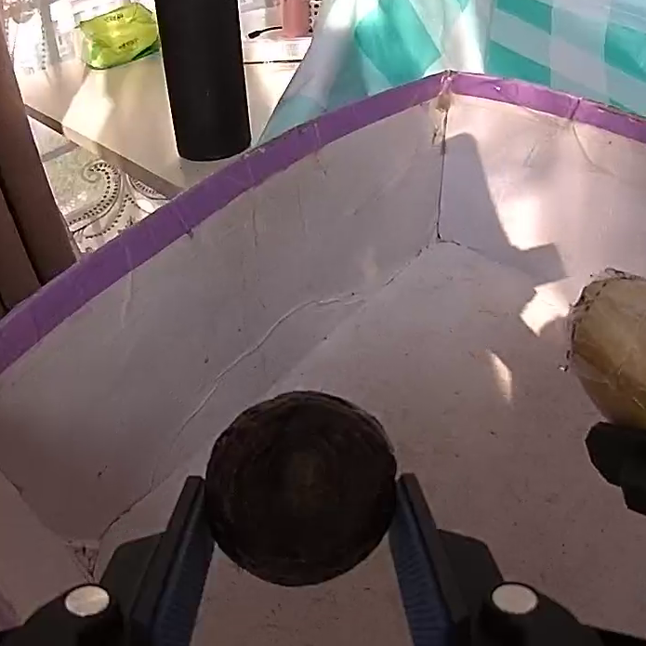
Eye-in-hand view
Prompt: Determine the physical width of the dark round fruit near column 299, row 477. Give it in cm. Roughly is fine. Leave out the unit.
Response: 4

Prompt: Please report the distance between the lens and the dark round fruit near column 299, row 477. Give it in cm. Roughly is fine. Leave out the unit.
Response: 11

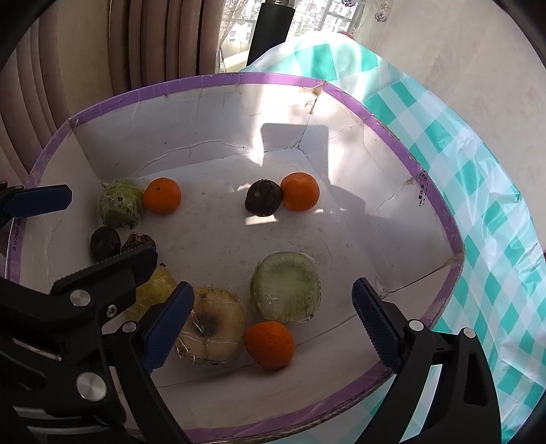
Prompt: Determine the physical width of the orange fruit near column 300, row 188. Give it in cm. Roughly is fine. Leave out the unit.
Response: 4

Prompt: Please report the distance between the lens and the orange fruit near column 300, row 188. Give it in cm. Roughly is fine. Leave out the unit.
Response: 22

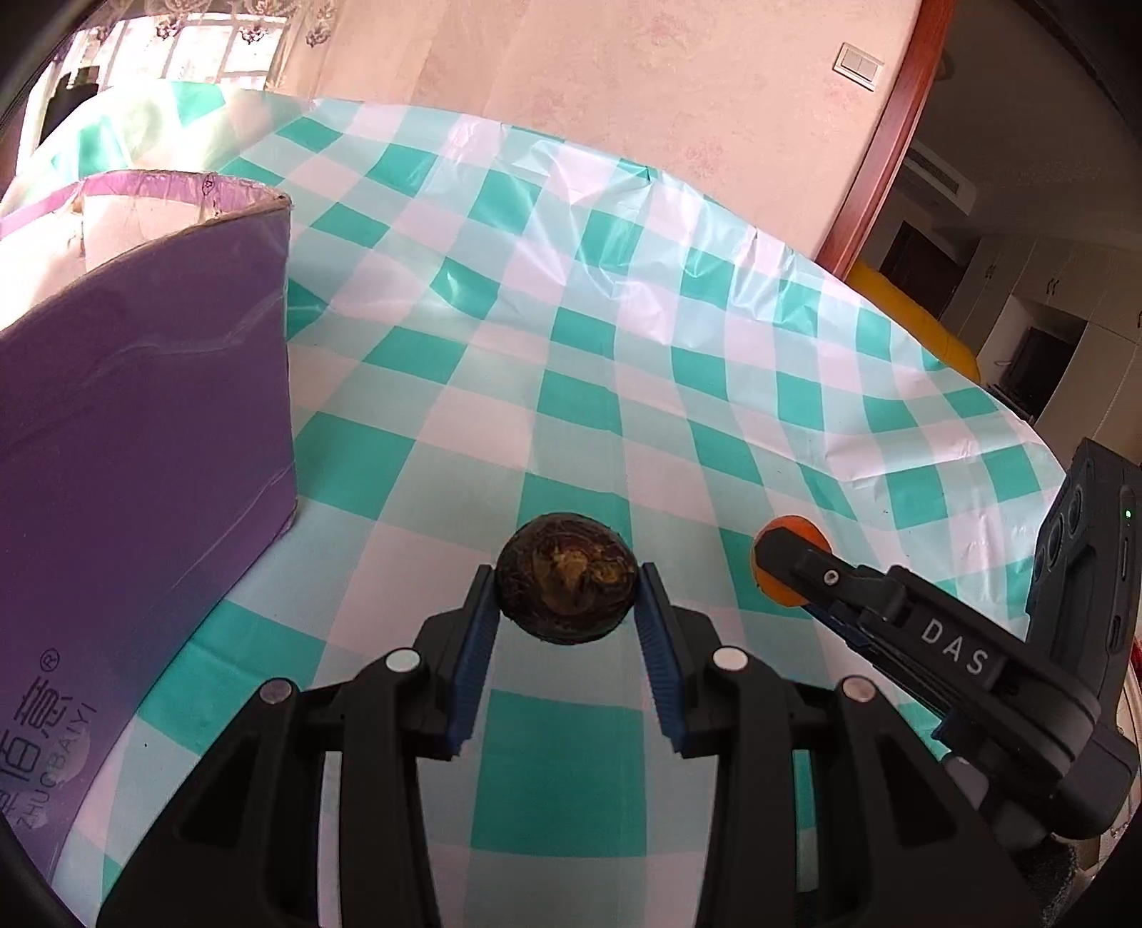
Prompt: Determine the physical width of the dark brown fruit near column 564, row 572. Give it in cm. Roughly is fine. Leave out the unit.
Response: 4

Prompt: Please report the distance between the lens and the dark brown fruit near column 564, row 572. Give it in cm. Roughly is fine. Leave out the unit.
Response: 11

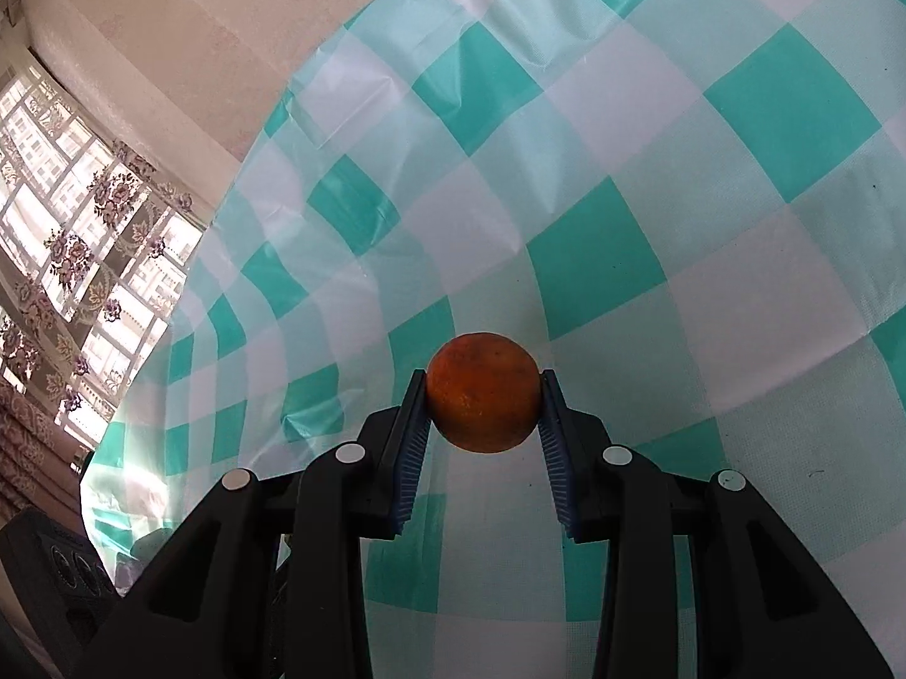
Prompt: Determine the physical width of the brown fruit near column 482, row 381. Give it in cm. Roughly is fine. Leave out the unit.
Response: 3

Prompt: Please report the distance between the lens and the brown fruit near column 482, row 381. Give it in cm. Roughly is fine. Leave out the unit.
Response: 10

